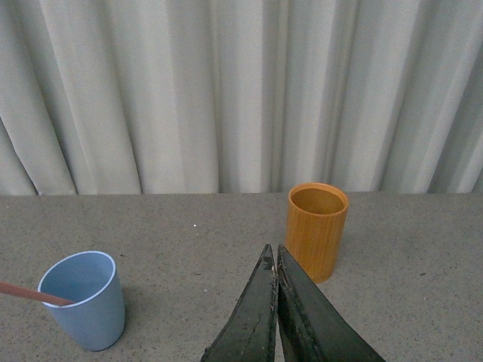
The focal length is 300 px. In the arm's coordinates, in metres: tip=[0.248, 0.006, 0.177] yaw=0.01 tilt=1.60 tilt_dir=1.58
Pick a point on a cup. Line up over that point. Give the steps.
Cup: at (84, 278)
Going straight down, the gripper lands: below the image
Error right in the image ≈ -0.207 m
Error up in the image ≈ 0.192 m
Image right, in the arm's axes = (cos(yaw), sin(yaw)) = (cos(0.01), sin(0.01)) = (1.000, 0.010)
Image up, in the arm's axes = (-sin(yaw), cos(yaw)) = (-0.010, 1.000)
Move = error right · image right + error up · image up = -0.207 · (1.000, 0.010) + 0.192 · (-0.010, 1.000) = (-0.209, 0.190) m
Goal = tip + move = (0.248, 0.006) + (-0.209, 0.190) = (0.039, 0.196) m
Length of the move = √((-0.209)² + 0.190²) = 0.282 m
Lined up before the move (within 0.02 m)? 0.282 ≥ 0.02, so no
